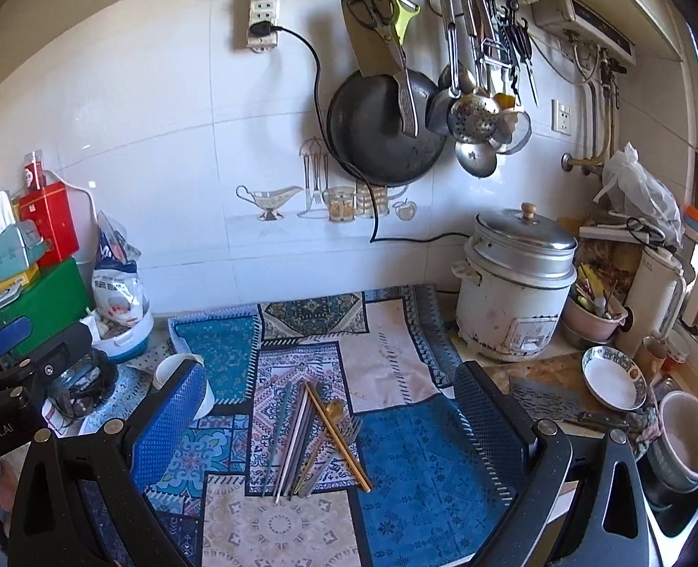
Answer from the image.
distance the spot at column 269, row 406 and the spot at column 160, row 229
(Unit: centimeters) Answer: roughly 44 cm
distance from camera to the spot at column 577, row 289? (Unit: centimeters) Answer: Roughly 52 cm from the viewpoint.
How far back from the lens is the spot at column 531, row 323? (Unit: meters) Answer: 0.47 m from the camera.
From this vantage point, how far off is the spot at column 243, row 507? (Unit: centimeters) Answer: It's about 30 cm away.
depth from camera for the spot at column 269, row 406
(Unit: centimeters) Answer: The spot at column 269, row 406 sits about 47 cm away.
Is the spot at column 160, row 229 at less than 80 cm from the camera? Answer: yes
